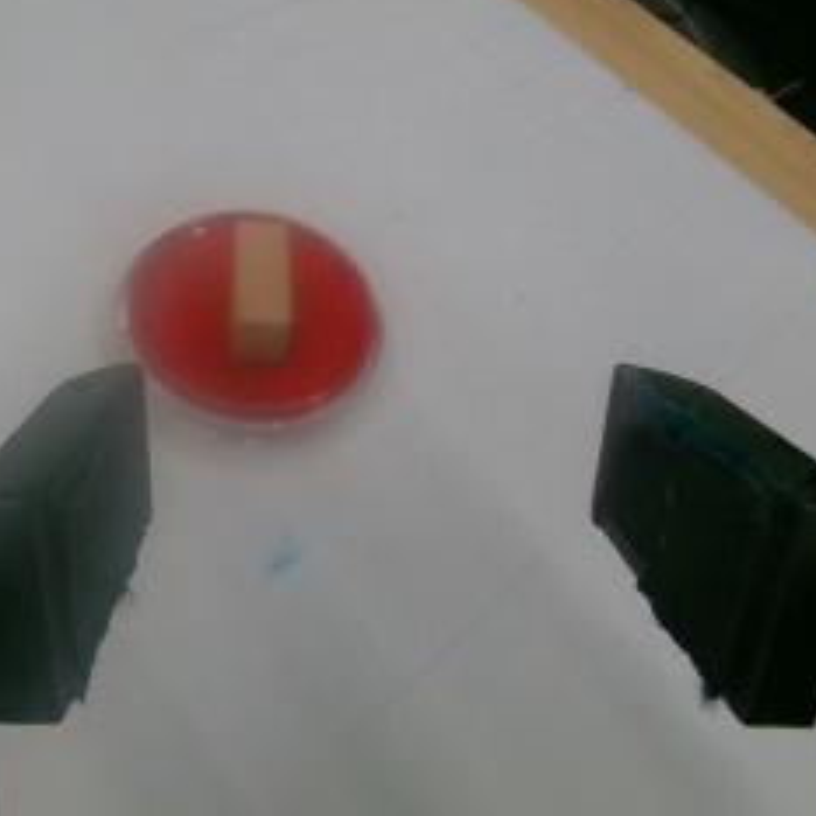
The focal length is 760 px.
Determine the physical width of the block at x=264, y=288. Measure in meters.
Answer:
0.016 meters
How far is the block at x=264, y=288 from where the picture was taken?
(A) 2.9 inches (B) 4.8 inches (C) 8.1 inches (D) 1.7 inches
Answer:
C
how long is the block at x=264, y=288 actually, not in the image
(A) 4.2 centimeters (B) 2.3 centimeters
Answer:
A
